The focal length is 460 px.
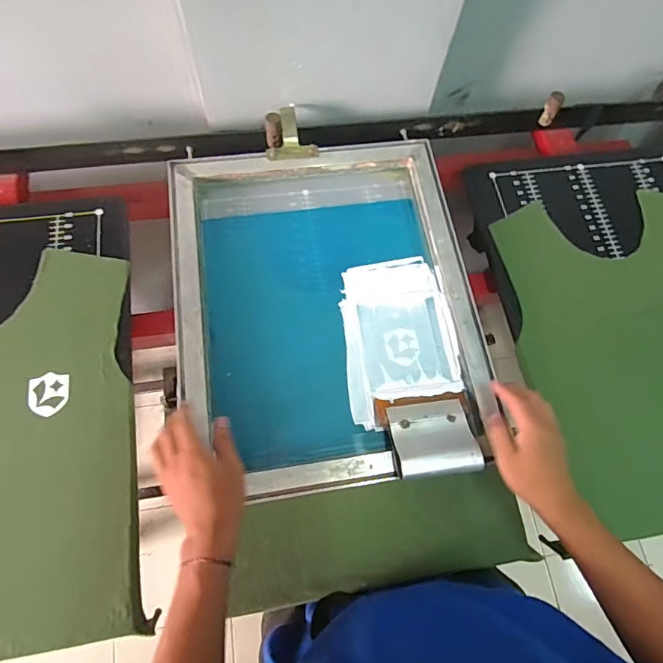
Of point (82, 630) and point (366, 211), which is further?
point (366, 211)

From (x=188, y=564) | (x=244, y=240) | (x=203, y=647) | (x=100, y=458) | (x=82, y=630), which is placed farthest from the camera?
(x=244, y=240)

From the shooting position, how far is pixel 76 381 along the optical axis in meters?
0.620

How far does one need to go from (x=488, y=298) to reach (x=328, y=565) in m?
0.470

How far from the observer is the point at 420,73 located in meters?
0.746

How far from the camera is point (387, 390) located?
634 mm

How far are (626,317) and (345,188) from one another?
0.507m

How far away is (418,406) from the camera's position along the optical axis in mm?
607

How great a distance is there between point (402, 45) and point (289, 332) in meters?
0.491

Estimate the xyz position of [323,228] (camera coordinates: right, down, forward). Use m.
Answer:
(-0.012, -0.162, 0.724)

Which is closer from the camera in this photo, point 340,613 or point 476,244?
point 340,613

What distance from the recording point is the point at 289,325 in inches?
26.65

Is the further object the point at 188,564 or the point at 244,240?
the point at 244,240

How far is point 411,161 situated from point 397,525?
0.560 meters

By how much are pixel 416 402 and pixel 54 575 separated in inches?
19.29

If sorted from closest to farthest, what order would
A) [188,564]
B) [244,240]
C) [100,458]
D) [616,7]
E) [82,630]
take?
[188,564] → [82,630] → [100,458] → [244,240] → [616,7]

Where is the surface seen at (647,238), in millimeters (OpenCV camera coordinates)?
(529, -156, 771)

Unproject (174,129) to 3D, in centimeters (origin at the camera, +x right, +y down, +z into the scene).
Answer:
(-28.2, -36.4, 82.9)

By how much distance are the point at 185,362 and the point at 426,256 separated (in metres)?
0.395

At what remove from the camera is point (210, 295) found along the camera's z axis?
0.671 metres

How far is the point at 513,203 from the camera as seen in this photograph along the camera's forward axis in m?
0.779

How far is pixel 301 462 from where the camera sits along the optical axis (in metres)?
0.602

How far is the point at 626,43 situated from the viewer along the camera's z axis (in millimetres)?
1310
